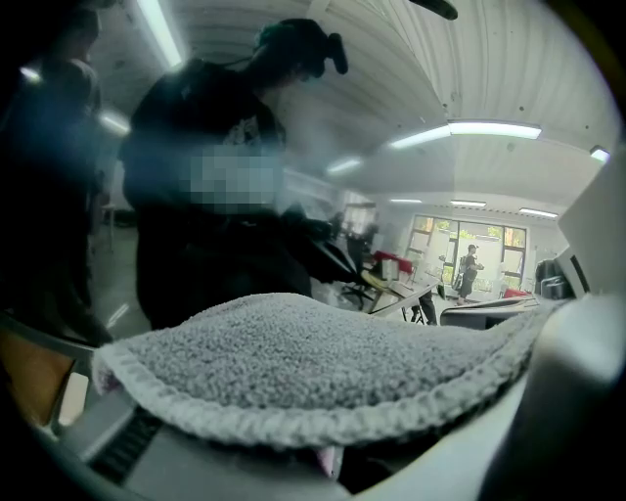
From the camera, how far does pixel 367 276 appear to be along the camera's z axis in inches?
56.53

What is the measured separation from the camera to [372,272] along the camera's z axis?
146.7 centimetres
